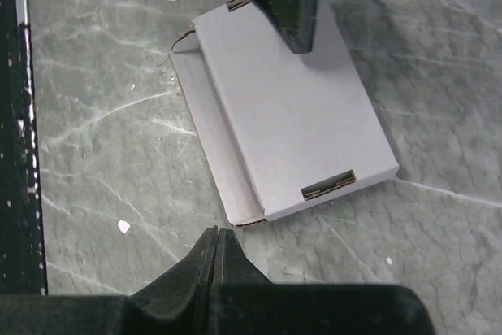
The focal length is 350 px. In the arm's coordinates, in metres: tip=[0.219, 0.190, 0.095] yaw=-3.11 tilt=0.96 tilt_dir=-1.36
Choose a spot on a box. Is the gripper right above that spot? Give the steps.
Box: at (297, 150)
Where the gripper would land: (258, 229)
Error right in the image ≈ 0.028 m
Error up in the image ≈ 0.046 m
Image right, in the arm's axes = (cos(yaw), sin(yaw)) = (cos(-3.11), sin(-3.11)) = (-1.000, -0.032)
Image up, in the arm's axes = (-sin(yaw), cos(yaw)) = (0.032, -1.000)
Move = error right × image right + error up × image up = 0.028 × (-1.000, -0.032) + 0.046 × (0.032, -1.000) = (-0.027, -0.047) m
Target = tip + move = (0.219, 0.190) + (-0.027, -0.047) = (0.192, 0.143) m
Distance to move = √((-0.027)² + (-0.047)²) = 0.054 m
Lined up (within 0.02 m)? 0.054 ≥ 0.02, so no
